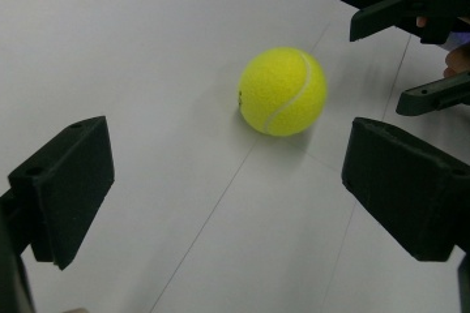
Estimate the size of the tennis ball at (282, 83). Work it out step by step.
Physical size ≈ 6.3 cm
Endpoints: (282, 47), (282, 136)
Apparent size = 136 - 47 = 89 px
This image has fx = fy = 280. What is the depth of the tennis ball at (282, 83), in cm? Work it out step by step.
Depth = focal length · physical size / apparent size = 280 · 6.3 / 89 = 19.8 cm
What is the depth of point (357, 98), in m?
0.284
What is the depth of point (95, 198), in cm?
8.9
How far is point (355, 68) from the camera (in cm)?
30.7
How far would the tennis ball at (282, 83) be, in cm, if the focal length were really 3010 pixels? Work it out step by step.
Depth = focal length · physical size / apparent size = 3010 · 6.3 / 89 = 213.1 cm
